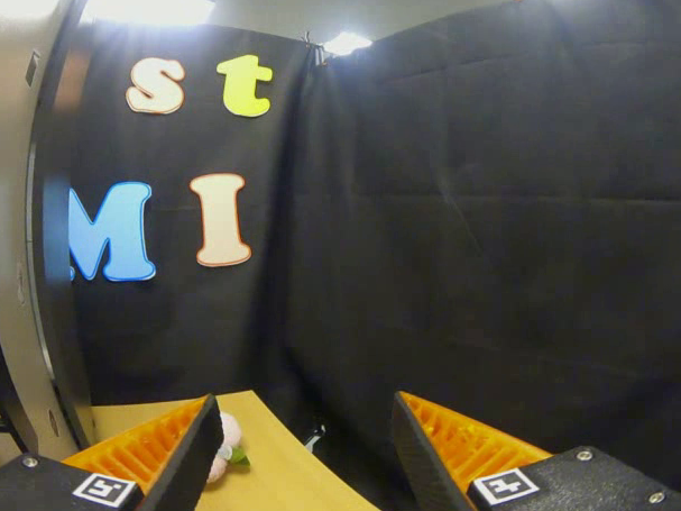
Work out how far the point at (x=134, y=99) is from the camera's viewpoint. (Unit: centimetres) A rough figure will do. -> 86 cm
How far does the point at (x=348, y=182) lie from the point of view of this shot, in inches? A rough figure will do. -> 39 in
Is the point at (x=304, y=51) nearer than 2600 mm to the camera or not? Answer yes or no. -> yes
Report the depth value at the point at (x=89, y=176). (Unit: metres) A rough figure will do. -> 0.78 m
